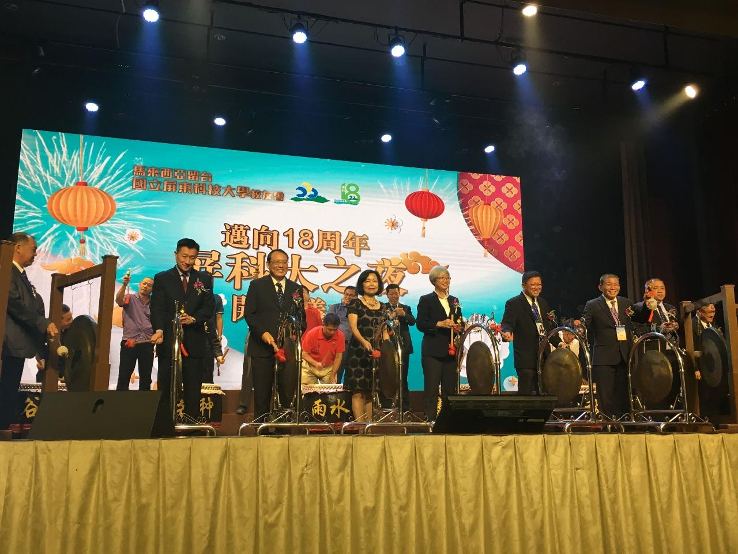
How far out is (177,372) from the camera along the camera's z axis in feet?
13.7

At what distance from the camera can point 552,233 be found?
890 centimetres

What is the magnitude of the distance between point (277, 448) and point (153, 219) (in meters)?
5.02

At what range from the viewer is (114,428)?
2.95m

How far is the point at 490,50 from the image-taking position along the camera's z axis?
26.7 feet

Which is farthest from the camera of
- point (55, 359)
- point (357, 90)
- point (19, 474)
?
point (357, 90)

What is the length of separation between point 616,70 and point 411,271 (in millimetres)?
3715

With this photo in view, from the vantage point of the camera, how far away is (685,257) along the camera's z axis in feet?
28.8

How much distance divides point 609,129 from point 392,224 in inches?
132

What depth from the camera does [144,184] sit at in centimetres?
743

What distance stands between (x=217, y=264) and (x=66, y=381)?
11.7ft

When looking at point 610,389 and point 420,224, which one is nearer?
point 610,389

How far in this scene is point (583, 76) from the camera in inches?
340

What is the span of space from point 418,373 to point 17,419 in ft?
13.4

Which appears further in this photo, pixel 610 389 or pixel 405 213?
pixel 405 213

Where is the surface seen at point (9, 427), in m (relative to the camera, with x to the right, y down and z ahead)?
(-2.80, 1.17, 5.31)

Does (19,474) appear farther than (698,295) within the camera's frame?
No

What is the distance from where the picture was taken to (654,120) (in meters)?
8.88

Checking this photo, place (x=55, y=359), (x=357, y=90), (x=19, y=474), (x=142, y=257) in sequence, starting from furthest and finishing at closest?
(x=357, y=90) > (x=142, y=257) > (x=55, y=359) > (x=19, y=474)

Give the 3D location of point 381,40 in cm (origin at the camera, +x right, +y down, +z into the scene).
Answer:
(15, -274, 793)

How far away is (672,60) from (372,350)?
240 inches

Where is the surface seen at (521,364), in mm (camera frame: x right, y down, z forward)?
(1188, 680, 5320)

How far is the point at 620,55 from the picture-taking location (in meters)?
8.42
